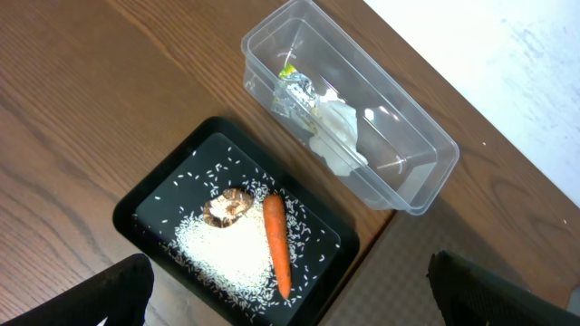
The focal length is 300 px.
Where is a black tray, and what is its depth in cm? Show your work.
Location: (218, 141)
Edges: (160, 163), (324, 307)
Size in pixels = sqrt((324 - 160)^2 + (307 - 163)^2) = 218 px
True size ≈ 28.8 cm
Distance = focal length * true size / size in pixels = 300 * 28.8 / 218 = 39.6 cm
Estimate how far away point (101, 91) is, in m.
0.393
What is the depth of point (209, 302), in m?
0.368
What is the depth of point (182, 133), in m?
0.410
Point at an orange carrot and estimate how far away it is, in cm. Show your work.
Location: (275, 215)
Edges: (271, 194), (286, 297)
Size in pixels = sqrt((286 - 271)^2 + (297 - 194)^2) = 104 px
True size ≈ 13.6 cm
Distance = focal length * true size / size in pixels = 300 * 13.6 / 104 = 39.2 cm
